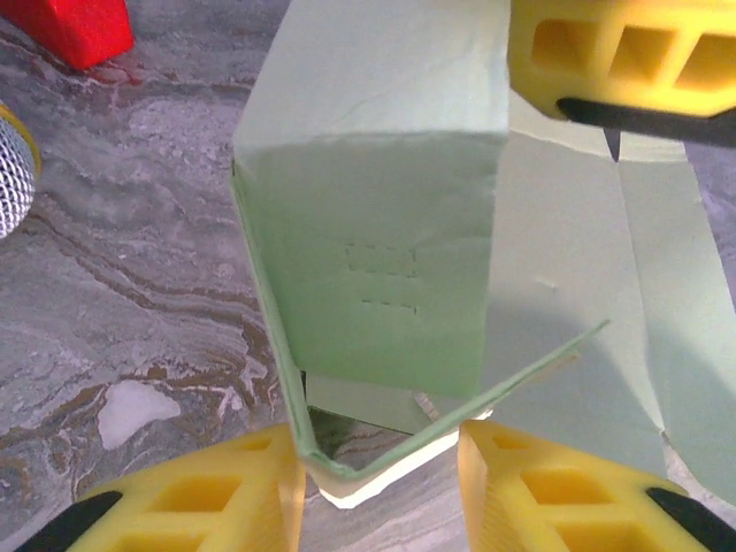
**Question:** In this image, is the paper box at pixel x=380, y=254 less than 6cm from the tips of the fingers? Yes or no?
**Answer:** Yes

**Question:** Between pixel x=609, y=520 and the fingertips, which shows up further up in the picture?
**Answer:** The fingertips

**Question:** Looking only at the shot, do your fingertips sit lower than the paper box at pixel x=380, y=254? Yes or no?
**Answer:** Yes

